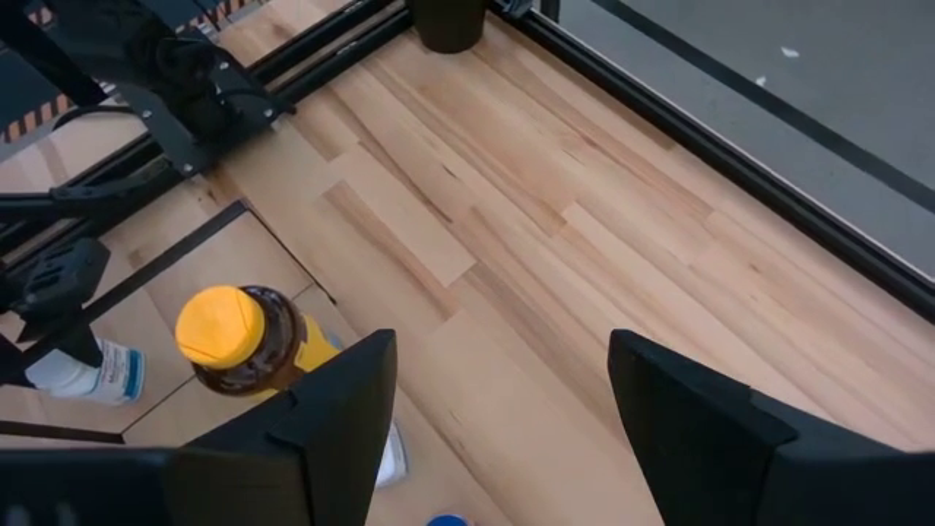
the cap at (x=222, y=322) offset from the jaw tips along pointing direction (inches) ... 5.9
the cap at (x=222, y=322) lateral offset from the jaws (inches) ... 5.9 left
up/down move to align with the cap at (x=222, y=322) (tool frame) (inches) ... 2.8 down
